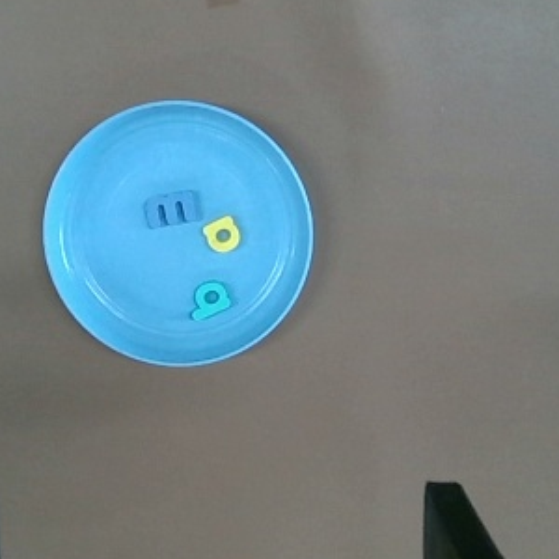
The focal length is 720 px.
Would the blue plate located at column 176, row 222 make it through a 30 cm-wide passage? True or false?
=> True.
